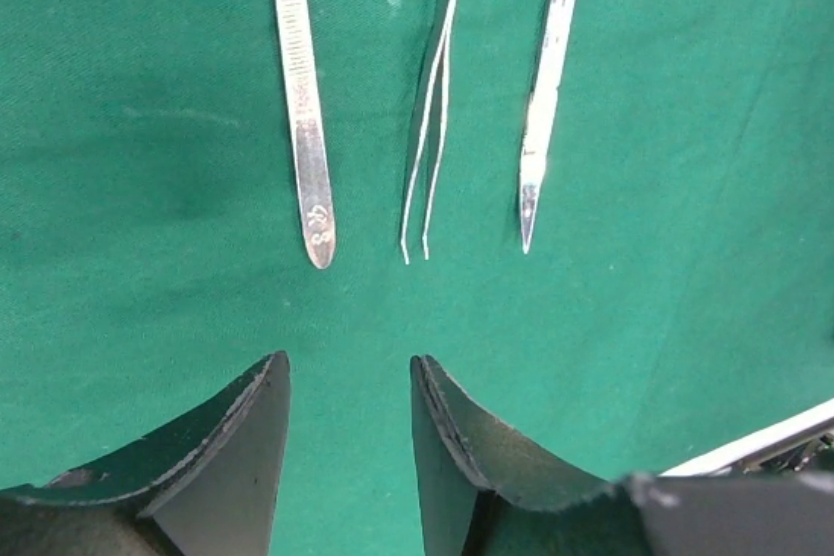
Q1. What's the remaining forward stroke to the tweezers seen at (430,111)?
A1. roughly 9.1 cm

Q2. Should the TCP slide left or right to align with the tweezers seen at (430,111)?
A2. right

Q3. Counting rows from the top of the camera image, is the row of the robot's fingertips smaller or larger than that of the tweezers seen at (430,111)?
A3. larger

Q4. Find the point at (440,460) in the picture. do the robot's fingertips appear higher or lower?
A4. higher

